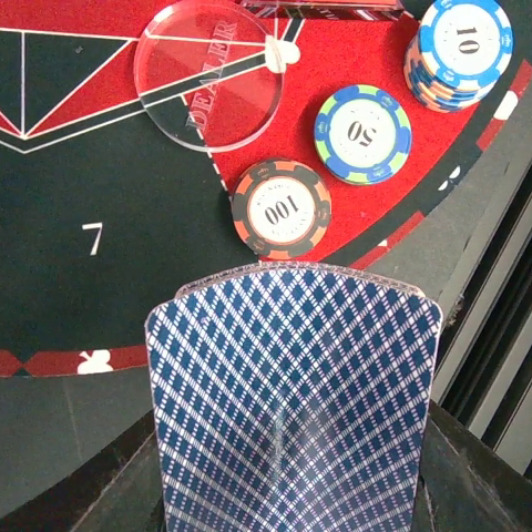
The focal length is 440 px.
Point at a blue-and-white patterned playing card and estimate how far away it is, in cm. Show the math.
Position in the image: (292, 368)
Edges: (153, 397), (428, 397)
Size in pixels = 428 - 153 = 275 px
Actual size ≈ 4.8 cm
Depth = focal length * actual size / size in pixels = 440 * 4.8 / 275 = 7.7 cm
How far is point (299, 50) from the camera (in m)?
0.187
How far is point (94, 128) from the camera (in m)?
0.179
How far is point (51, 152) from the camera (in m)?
0.178
